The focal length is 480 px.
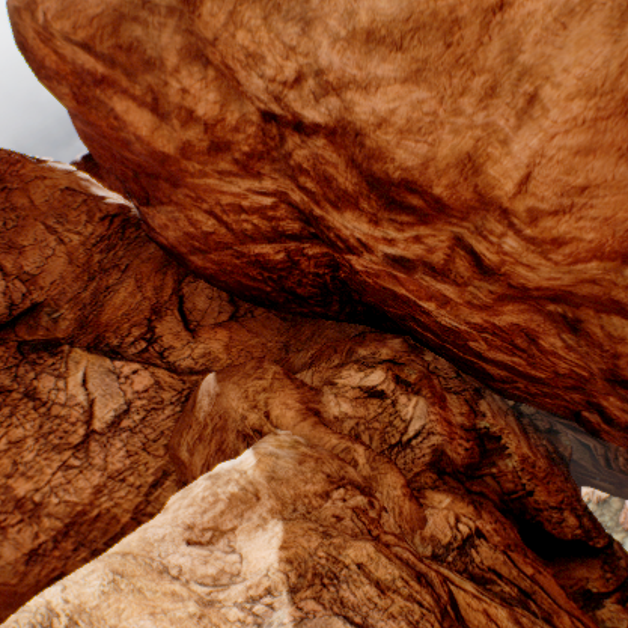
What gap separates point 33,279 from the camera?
18.9m

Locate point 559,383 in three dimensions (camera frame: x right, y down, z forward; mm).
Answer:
(6263, 1767, 11435)

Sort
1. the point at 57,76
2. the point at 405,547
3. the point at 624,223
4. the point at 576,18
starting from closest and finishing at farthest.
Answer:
the point at 576,18
the point at 624,223
the point at 405,547
the point at 57,76

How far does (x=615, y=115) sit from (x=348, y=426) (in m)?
8.91

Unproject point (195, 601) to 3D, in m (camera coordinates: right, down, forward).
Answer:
(-1.77, 4.36, 7.17)

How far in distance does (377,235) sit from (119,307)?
11191mm

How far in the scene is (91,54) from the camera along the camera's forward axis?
35.2ft

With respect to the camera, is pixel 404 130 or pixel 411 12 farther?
pixel 404 130

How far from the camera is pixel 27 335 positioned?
1700 cm

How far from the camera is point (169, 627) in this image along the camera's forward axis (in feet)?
22.0

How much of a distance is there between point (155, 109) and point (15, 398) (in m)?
9.15

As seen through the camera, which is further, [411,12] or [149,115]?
[149,115]

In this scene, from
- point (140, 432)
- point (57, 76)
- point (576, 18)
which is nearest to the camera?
point (576, 18)

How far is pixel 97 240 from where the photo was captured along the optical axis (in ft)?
65.8

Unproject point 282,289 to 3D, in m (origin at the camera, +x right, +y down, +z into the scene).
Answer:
(-1.00, -0.76, 17.39)

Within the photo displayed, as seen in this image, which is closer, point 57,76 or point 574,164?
point 574,164

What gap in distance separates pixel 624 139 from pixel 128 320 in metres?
15.8

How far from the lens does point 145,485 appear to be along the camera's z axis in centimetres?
1401

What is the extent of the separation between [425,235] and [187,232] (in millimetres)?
8822

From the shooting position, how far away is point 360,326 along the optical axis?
18535 mm

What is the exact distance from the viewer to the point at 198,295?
62.8 ft

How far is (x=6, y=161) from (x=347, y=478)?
18.8 meters

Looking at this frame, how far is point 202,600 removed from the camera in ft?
23.7
